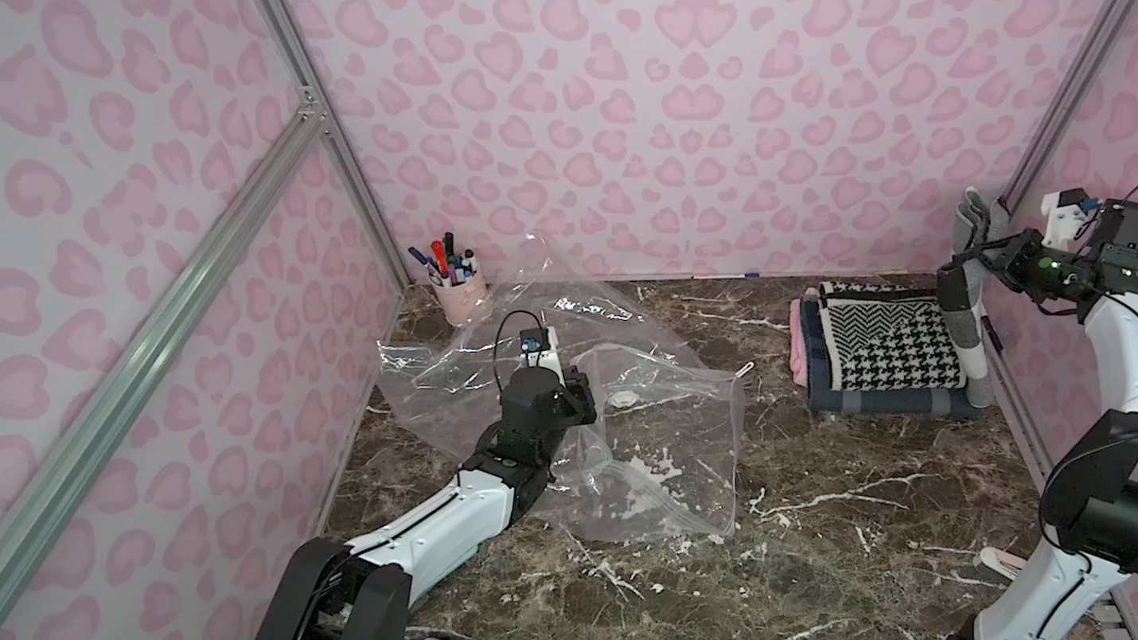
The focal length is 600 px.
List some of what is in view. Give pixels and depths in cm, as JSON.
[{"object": "dark blue striped blanket", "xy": [820, 375], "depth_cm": 102.3}, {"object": "pink fluffy blanket", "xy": [797, 355], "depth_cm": 107.1}, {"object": "pink pen holder cup", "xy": [469, 304], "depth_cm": 110.2}]
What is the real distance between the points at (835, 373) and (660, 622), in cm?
47.0
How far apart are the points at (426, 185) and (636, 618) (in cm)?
82.2
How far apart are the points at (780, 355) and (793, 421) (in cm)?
14.1
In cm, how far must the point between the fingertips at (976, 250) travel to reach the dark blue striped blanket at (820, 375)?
31.0
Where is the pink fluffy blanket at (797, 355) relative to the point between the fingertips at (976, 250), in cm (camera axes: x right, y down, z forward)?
-21.9, 16.4, 19.2
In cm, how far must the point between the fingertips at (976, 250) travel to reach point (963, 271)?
7.8
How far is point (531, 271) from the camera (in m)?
1.144
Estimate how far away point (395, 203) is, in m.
1.127
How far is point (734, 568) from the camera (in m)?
0.864
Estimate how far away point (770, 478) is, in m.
0.954
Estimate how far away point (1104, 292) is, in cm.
62.2
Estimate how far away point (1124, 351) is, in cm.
56.3
